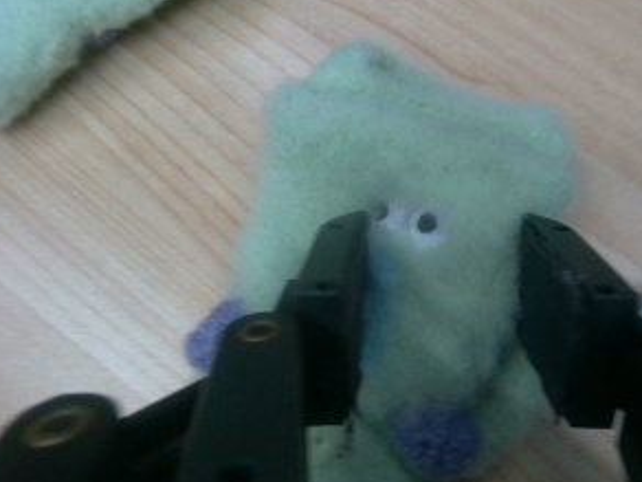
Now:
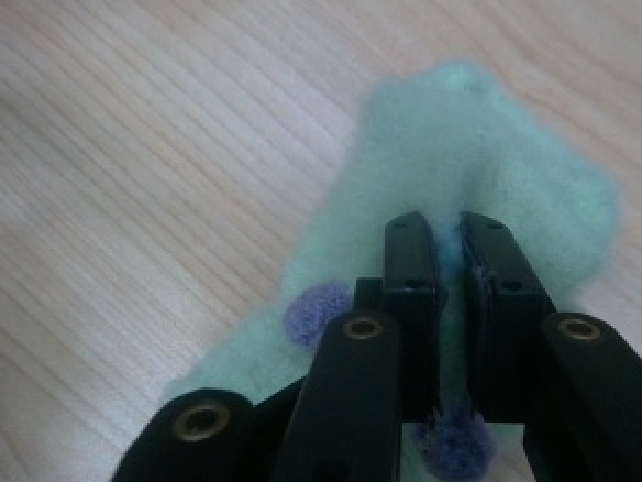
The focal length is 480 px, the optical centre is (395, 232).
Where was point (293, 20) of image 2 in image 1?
out of view
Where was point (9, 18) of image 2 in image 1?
out of view
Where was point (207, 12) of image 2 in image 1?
out of view
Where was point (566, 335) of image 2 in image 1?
on the gripper
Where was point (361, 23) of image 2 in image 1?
out of view
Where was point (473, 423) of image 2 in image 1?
on the gripper
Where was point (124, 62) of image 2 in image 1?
out of view
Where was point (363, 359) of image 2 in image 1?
on the gripper
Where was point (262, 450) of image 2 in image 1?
on the gripper
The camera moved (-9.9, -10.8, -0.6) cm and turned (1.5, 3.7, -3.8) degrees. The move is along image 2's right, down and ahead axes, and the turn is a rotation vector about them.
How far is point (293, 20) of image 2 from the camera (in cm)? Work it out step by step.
Same point in image 1: out of view, so can't triangulate
Estimated depth ≈ 17.6 cm
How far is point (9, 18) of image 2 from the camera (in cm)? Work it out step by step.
Same point in image 1: out of view, so can't triangulate
Estimated depth ≈ 16.4 cm
